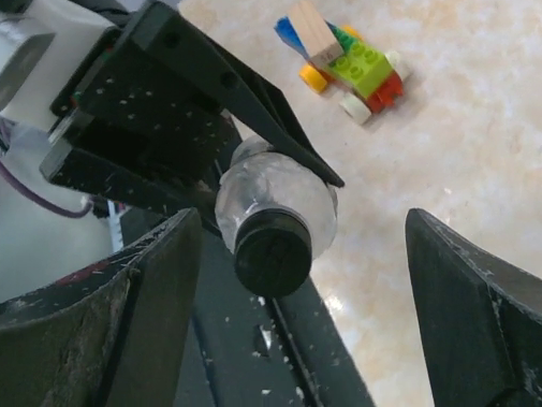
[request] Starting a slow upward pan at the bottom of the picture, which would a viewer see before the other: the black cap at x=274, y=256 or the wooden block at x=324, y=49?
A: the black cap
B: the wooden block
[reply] A
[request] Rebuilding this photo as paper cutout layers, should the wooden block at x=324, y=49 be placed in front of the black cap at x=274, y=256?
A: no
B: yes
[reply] A
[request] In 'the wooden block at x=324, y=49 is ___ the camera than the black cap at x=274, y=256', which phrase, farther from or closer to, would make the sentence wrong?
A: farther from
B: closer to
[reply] B
